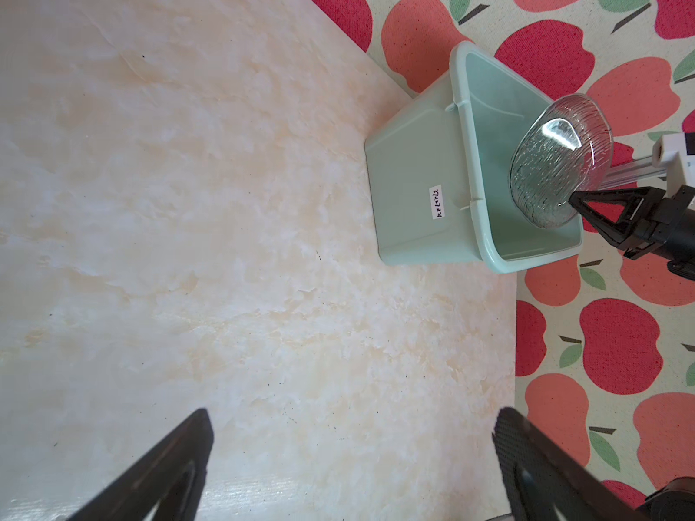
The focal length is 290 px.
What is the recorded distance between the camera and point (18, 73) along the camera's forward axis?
9.79 inches

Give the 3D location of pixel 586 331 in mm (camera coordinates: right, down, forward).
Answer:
(556, 154, 663)

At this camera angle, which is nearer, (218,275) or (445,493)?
(218,275)

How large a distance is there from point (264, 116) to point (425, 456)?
1.795 ft

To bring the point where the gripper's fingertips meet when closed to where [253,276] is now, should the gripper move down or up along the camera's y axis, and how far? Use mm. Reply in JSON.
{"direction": "up", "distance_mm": 32}

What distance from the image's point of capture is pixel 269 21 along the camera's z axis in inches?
15.66

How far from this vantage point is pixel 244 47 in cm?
37.1

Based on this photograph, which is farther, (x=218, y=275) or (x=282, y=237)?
(x=282, y=237)

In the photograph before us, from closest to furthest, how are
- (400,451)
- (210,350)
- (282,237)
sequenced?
(210,350), (282,237), (400,451)

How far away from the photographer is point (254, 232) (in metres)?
0.355

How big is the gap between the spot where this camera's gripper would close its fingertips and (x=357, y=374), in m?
0.342

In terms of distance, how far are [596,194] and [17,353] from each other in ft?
2.033

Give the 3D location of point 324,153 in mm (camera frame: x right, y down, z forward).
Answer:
(-33, -148, 429)

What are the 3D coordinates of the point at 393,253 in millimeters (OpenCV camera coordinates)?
(71, -11, 444)

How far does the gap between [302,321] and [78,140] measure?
277 mm

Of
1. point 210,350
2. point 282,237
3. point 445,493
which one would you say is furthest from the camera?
point 445,493

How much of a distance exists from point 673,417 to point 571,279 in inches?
11.60

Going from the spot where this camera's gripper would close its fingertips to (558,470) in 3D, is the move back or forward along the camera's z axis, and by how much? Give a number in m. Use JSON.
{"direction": "back", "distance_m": 0.028}

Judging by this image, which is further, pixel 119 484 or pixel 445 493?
pixel 445 493

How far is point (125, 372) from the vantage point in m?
0.270

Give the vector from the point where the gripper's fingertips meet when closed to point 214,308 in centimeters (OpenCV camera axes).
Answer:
(-14.5, -0.1, 22.4)

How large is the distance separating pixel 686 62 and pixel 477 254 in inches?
20.39

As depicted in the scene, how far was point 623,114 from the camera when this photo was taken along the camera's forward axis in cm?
55.5

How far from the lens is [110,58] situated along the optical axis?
11.30 inches

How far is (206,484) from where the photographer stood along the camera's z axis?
29.9 centimetres

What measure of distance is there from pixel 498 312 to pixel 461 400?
229 millimetres

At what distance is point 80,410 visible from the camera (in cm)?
25.0
